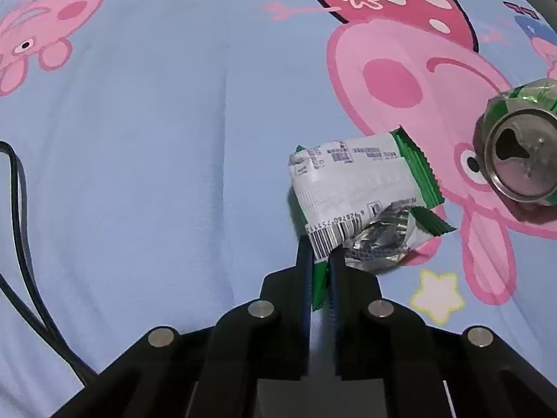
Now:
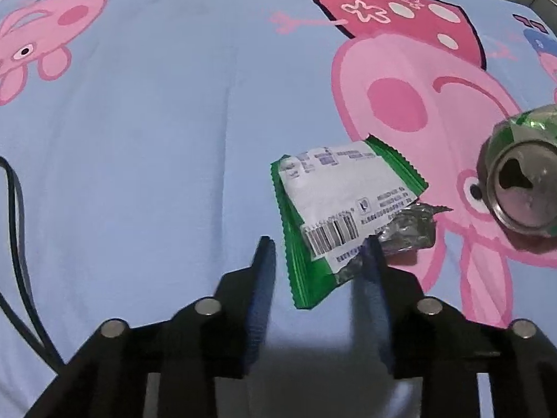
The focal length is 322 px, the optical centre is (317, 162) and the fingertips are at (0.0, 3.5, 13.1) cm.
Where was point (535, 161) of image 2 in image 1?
[530, 130]
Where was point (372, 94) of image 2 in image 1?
[367, 74]
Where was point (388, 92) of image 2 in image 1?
[382, 72]
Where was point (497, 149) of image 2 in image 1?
[492, 121]
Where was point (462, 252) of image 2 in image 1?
[462, 222]
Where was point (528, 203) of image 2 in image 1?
[526, 172]
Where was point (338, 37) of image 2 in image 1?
[332, 23]
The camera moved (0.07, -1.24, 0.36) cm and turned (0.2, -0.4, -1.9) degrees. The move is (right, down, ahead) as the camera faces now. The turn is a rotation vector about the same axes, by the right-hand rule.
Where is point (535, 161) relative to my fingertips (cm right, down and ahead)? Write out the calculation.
Same point in image 1: (530, 130)
Lens distortion: too large to triangulate
Depth ≈ 14.3 cm
Right of the camera ≈ 11.6 cm
Down from the camera ≈ 0.0 cm
Offset = (right, down, depth) - fingertips = (11.6, 0.0, 14.3) - (0.0, 3.5, 13.1) = (11.6, -3.5, 1.2) cm
Would closing now pinch that exact spot? no
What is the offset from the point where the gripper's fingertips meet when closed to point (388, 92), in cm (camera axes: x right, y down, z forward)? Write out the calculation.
Same point in image 1: (382, 72)
Lens distortion: small
Without the rotation = (382, 72) rotated by (-0.2, 0.4, 1.9) degrees = (387, 75)
Parallax in y = 75 - 92 = -17 px
Pixels from centre = 75 - 162 = -87 px
Depth = (focal length · move down - pixels from centre · move ahead) / parallax = (322 · (-1.24) - (-87) · 0.36) / (-17) = (-399.28 - (-31.32)) / (-17) = -367.96 / (-17) = 21.6 cm
Right of the camera ≈ 5.0 cm
Down from the camera ≈ -4.8 cm
Offset = (right, down, depth) - fingertips = (5.0, -4.8, 21.6) - (0.0, 3.5, 13.1) = (5.0, -8.3, 8.5) cm
Would closing now pinch that exact spot? no
